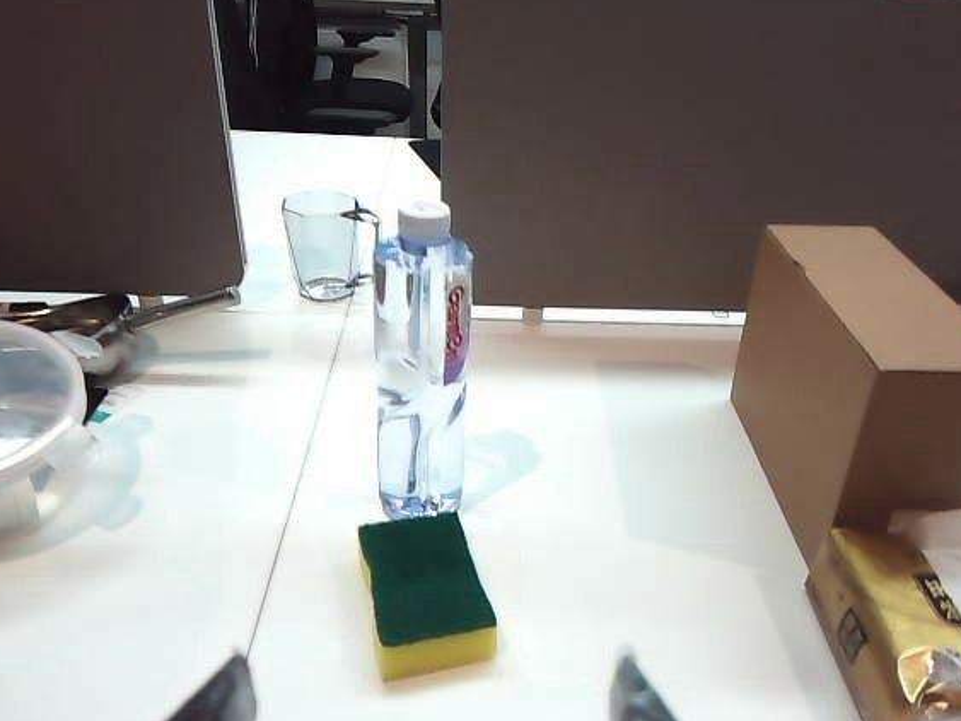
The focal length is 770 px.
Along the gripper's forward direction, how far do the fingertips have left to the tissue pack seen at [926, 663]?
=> 22.3 cm
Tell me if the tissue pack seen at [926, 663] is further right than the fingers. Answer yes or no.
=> Yes
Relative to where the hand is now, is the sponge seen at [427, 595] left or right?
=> Left
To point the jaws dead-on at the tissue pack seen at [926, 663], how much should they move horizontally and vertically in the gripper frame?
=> Right by 22.8 cm and down by 25.3 cm
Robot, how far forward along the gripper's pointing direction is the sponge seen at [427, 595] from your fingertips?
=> 28.3 cm
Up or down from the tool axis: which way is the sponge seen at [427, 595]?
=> Down
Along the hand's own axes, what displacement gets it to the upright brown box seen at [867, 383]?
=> Right by 22.0 cm, down by 14.8 cm and forward by 33.8 cm
